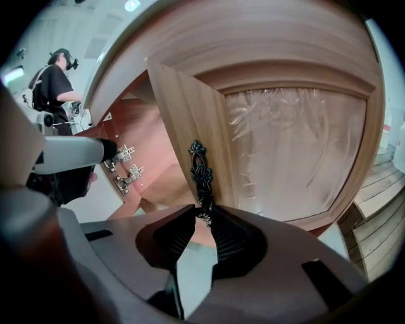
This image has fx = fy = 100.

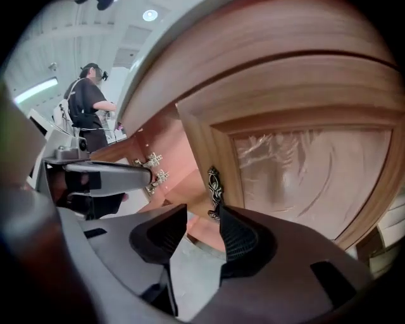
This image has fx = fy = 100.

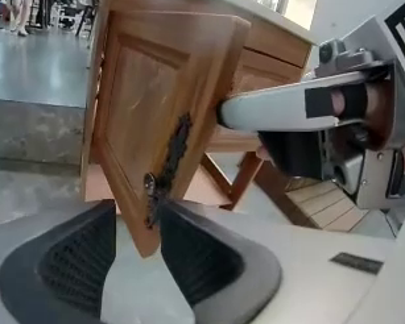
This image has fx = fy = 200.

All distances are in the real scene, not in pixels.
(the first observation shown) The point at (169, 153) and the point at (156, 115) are 190 millimeters apart.
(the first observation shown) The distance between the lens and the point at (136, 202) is 265 millimeters.
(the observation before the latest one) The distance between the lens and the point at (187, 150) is 491 millimeters.
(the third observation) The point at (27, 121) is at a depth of 567 millimeters.
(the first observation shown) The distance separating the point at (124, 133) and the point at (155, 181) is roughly 210 millimeters.
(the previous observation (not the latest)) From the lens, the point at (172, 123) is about 414 millimeters away.
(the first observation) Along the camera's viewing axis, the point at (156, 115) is 382 millimeters out.
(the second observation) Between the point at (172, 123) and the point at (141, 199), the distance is 337 millimeters.
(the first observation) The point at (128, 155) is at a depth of 265 millimeters.
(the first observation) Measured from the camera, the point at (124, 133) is 254 millimeters away.
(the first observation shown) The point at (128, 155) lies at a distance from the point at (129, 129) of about 88 millimeters.
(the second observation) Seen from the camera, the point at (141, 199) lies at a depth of 277 millimeters.
